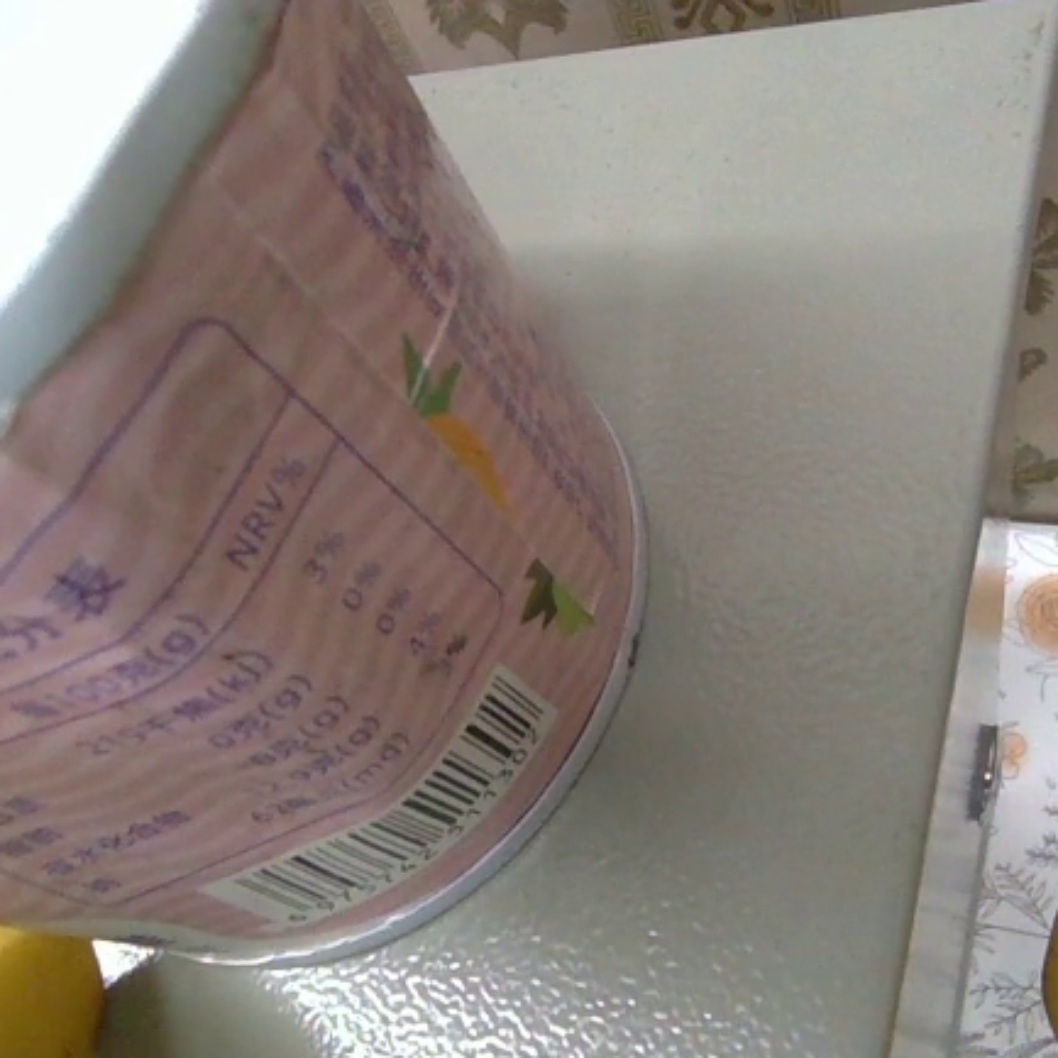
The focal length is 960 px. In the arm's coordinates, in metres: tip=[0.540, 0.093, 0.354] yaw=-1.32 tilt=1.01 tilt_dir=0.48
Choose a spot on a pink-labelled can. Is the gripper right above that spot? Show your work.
Pink-labelled can: pixel (221, 670)
Spot straight below the gripper: (573, 946)
Gap right in the picture ≈ 0.000 m
Gap up in the picture ≈ 0.005 m
Picture right, in the arm's axes = (cos(yaw), sin(yaw)) = (cos(-1.32), sin(-1.32)) = (0.248, -0.969)
Picture up, in the arm's axes = (-sin(yaw), cos(yaw)) = (0.969, 0.248)
Move = gap right * picture right + gap up * picture up = 0.000 * (0.248, -0.969) + 0.005 * (0.969, 0.248) = (0.005, 0.001) m
Goal = tip + move = (0.540, 0.093) + (0.005, 0.001) = (0.545, 0.094) m
Length of the move = sqrt(0.005^2 + 0.001^2) = 0.005 m
Lined up (within 0.02 m)? 0.005 < 0.02, so yes
